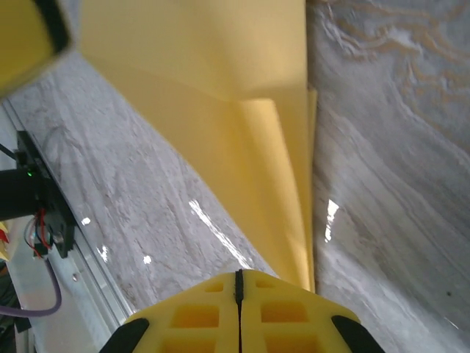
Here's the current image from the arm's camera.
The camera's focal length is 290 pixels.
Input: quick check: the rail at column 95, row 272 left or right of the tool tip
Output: left
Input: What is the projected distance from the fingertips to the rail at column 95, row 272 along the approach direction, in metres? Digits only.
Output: 0.159
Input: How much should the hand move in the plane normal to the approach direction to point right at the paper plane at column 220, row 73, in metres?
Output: left by 0.008 / up by 0.059
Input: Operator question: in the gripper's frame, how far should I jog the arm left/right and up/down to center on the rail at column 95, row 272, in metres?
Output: left by 0.148 / down by 0.146
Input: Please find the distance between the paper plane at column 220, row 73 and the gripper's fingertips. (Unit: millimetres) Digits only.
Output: 88
